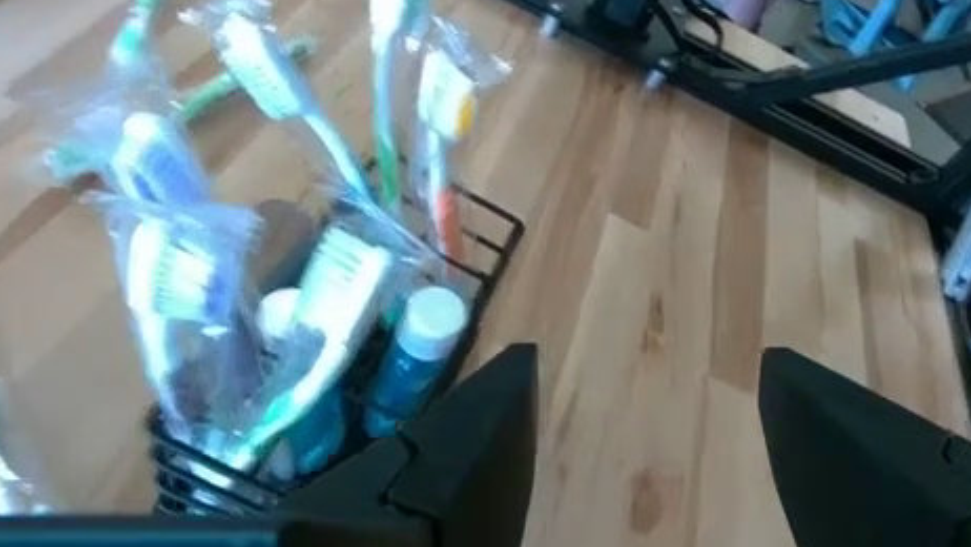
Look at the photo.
Operator: how far r the fingers from the package located at column 3, row 480
Give it in cm. Round it.
Robot: approximately 28 cm
